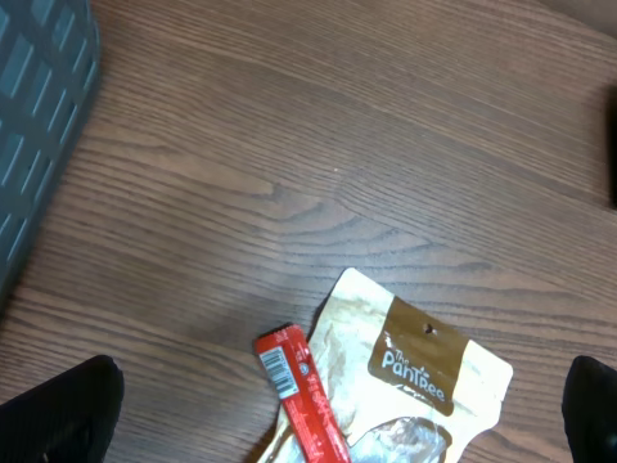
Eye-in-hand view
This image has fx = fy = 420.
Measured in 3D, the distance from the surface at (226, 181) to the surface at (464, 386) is 23.0 cm.
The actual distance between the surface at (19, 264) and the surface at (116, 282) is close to 5.7 cm.
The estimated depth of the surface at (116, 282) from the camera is 29.0 cm.
